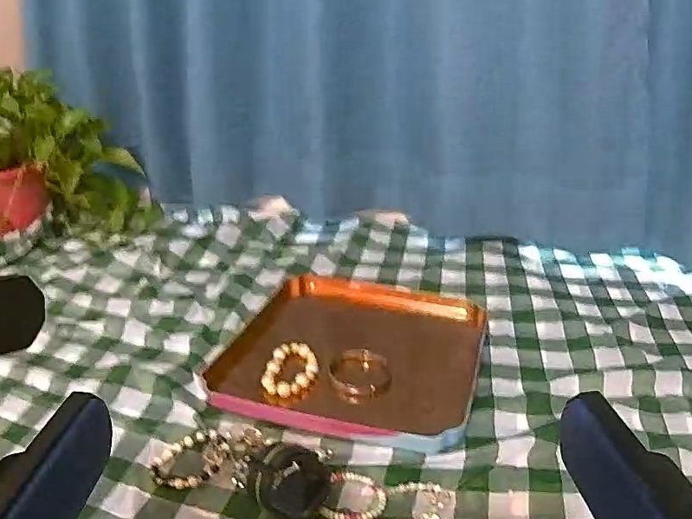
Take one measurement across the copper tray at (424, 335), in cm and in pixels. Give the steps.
Physical span ≈ 25.9 cm
Opposite edges: (232, 340), (477, 381)
Span in the image = √((477 − 232)² + (381 − 340)²) = 248 px
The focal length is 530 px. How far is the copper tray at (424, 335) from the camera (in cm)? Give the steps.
Distance from the camera = focal length × physical span ÷ span in the image = 530 × 25.9 ÷ 248 = 55.4 cm
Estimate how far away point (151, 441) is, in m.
0.422
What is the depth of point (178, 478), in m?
0.379
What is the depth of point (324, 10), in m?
0.736
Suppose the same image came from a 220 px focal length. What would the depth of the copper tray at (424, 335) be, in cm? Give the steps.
Distance from the camera = focal length × physical span ÷ span in the image = 220 × 25.9 ÷ 248 = 23.0 cm
